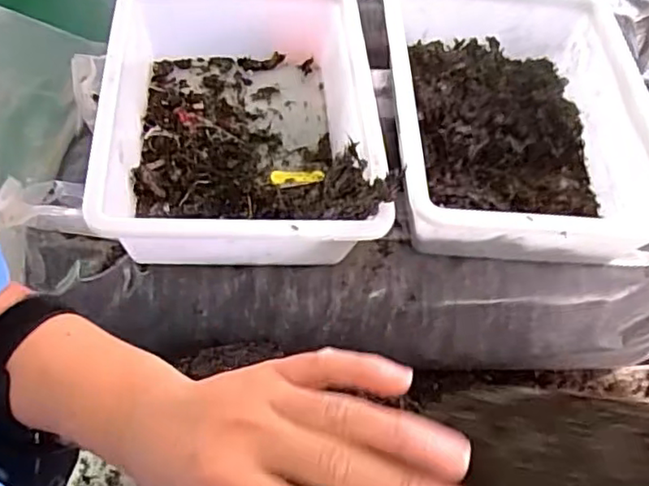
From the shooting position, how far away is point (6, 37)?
112.0cm

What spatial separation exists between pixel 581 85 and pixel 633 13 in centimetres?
26.2

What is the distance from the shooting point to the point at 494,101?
788mm

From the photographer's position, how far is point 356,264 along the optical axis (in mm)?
676

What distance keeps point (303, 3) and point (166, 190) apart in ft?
0.915

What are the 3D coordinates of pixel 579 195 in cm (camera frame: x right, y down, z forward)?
(29.3, -5.8, 75.9)

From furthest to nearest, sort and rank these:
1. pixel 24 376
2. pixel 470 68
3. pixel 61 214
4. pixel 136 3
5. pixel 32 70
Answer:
pixel 32 70 → pixel 470 68 → pixel 136 3 → pixel 61 214 → pixel 24 376

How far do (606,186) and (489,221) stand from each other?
23.1 centimetres

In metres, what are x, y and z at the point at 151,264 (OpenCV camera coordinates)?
(-0.178, 0.021, 0.640)

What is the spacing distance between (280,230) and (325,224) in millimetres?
40

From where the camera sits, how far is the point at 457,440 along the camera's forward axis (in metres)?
0.246

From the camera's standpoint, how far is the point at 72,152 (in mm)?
1154

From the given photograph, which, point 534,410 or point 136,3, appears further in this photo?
point 136,3

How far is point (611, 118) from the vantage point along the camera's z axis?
74.9cm

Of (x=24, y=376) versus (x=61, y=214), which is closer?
(x=24, y=376)

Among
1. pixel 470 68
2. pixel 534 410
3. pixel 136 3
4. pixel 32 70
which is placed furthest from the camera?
pixel 32 70

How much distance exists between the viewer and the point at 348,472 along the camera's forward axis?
0.249 metres

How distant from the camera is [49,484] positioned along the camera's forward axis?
1.148ft

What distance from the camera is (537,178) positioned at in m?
0.748

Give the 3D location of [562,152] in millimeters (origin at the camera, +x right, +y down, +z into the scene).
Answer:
(283, -110, 779)

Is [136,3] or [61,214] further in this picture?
[136,3]

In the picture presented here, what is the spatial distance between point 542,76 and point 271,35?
0.353 metres

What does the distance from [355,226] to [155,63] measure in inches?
14.54
